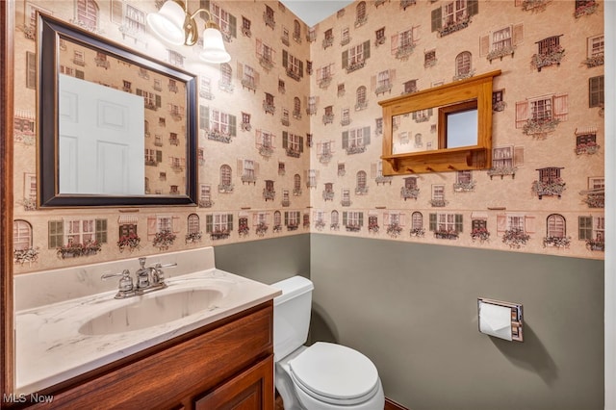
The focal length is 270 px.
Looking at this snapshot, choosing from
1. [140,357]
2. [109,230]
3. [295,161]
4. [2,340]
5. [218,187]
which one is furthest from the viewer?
[295,161]

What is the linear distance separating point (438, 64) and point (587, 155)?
77 centimetres

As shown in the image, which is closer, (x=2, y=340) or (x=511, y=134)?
(x=2, y=340)

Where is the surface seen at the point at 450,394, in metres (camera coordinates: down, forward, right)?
(0.99, 1.40, 0.75)

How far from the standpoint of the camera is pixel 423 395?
1488 millimetres

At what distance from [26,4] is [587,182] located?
84.8 inches

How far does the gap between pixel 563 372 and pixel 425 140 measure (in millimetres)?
1195

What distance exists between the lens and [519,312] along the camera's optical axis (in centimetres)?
120

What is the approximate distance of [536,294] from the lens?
118cm

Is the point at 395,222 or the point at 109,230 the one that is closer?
the point at 109,230

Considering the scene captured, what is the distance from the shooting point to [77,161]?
1.00 m

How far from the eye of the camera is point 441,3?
4.59 feet

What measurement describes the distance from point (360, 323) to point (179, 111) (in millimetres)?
1606

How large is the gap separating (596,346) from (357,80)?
68.2 inches

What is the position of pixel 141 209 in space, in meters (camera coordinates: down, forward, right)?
(0.02, 1.17, -0.73)

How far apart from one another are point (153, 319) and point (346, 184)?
1.27 meters

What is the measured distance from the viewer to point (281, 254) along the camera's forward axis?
1750mm

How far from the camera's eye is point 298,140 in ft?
6.23

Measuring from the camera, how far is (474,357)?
1.33m

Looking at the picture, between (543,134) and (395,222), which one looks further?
(395,222)

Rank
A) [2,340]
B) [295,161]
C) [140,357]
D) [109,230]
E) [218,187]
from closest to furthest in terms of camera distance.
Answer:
[2,340]
[140,357]
[109,230]
[218,187]
[295,161]

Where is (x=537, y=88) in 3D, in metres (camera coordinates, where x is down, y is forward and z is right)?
(-0.51, 1.17, 1.00)

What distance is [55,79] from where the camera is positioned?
3.13ft
